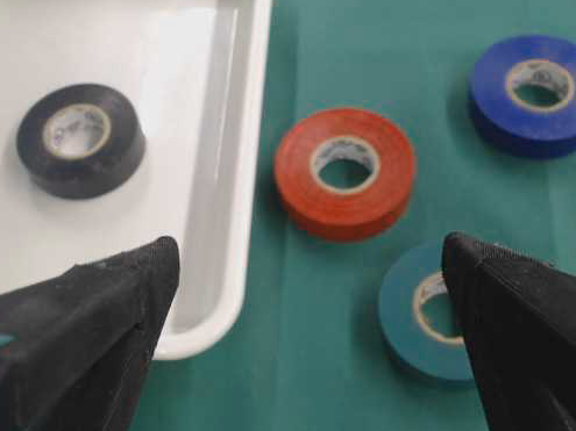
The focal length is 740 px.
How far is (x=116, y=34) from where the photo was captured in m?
0.473

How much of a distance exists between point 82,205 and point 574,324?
1.138 feet

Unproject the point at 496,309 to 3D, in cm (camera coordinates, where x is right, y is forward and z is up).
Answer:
(3.5, 12.5, -1.6)

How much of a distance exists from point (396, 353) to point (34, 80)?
279 mm

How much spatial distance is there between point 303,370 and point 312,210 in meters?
0.081

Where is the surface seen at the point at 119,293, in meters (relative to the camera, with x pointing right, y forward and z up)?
(-0.030, 0.131, -0.014)

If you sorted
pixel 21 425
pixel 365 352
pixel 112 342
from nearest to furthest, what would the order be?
pixel 21 425 < pixel 112 342 < pixel 365 352

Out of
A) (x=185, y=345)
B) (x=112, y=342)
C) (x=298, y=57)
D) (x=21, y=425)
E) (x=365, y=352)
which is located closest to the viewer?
(x=21, y=425)

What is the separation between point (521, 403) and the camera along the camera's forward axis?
0.416ft

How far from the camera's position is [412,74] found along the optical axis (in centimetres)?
44.2

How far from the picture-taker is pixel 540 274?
12.5cm

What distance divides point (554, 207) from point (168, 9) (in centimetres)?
26.9

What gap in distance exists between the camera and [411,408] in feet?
1.130

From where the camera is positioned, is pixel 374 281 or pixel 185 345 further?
pixel 374 281

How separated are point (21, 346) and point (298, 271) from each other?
28.7 cm

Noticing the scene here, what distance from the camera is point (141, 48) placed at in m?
0.466

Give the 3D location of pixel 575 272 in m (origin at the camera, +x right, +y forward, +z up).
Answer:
(0.145, 0.372, -0.029)

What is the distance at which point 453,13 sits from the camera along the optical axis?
0.465 meters

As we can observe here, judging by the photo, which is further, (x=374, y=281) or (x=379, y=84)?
(x=379, y=84)

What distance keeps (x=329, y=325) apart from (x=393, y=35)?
0.641ft

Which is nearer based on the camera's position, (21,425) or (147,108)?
(21,425)

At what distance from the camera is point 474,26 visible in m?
0.459

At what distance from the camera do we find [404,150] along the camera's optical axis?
1.293 feet
